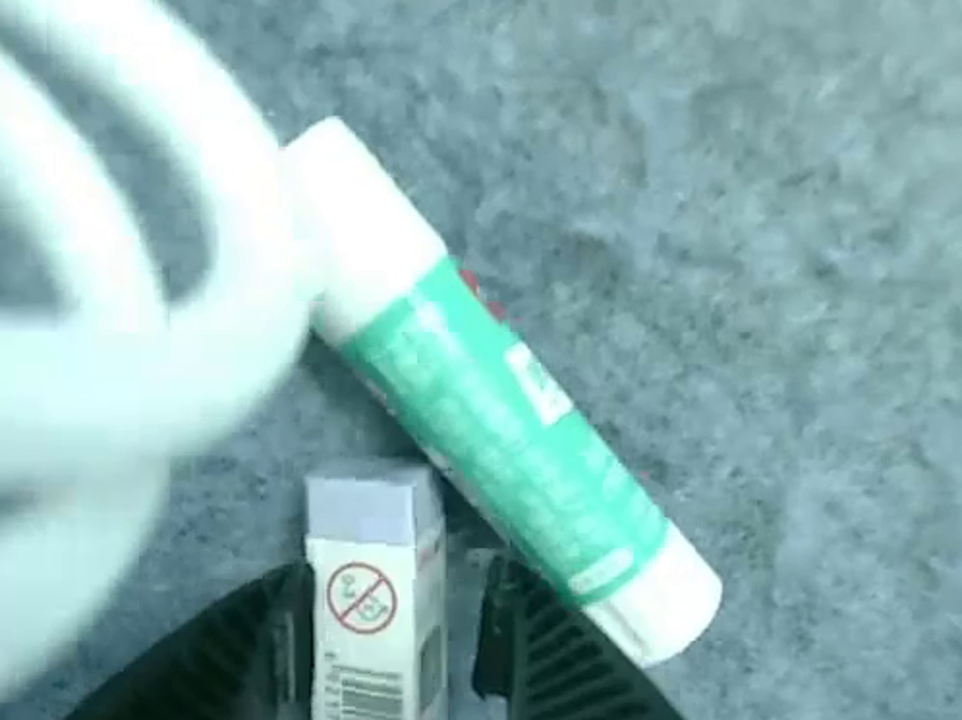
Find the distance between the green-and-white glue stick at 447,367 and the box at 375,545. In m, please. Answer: The distance is about 0.026 m.
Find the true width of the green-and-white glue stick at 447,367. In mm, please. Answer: 18 mm, roughly.
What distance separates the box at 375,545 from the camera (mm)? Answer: 116 mm from the camera.
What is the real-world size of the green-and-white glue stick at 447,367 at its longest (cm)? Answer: My estimate is 8.0 cm.
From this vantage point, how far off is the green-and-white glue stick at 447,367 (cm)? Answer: 10.7 cm or so.
